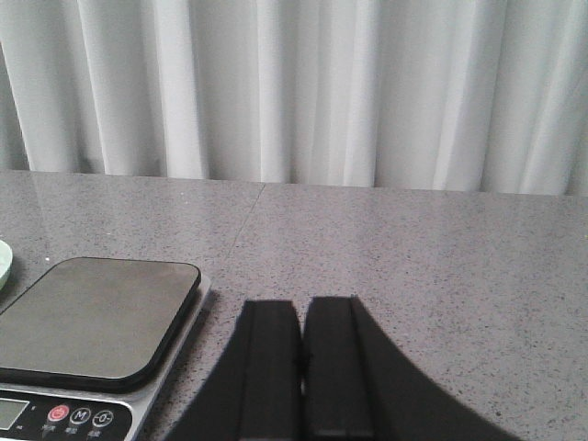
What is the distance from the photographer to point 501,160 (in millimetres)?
690

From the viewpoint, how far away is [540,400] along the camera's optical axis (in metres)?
0.32

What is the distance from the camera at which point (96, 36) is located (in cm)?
65.4

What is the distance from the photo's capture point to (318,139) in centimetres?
70.9

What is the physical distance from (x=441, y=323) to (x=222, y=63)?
482 millimetres

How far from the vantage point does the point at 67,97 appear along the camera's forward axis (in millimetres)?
736

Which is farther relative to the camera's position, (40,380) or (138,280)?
(138,280)

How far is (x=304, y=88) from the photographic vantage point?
675 mm

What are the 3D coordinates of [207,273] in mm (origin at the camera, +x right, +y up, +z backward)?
(-88, -66, -473)

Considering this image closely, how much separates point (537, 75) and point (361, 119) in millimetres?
244

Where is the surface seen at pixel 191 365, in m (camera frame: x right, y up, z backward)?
(-0.077, -0.121, -0.353)

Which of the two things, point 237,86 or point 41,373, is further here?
point 237,86

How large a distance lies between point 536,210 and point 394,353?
618mm

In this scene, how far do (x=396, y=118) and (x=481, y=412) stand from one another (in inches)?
18.41

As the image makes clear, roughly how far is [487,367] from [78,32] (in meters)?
0.70

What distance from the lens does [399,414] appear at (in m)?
0.07

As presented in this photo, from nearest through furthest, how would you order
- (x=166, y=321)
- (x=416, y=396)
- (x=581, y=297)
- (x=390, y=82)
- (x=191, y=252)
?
(x=416, y=396) → (x=166, y=321) → (x=581, y=297) → (x=191, y=252) → (x=390, y=82)

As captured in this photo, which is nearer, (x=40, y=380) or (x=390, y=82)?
(x=40, y=380)

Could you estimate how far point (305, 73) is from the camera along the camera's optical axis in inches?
26.16

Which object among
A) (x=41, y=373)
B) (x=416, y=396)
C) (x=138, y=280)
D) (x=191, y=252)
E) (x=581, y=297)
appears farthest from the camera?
(x=191, y=252)

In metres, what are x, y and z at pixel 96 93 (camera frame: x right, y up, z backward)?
(-0.295, 0.176, -0.689)

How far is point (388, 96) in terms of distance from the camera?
2.222 ft

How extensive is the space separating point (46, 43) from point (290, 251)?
50.9 cm
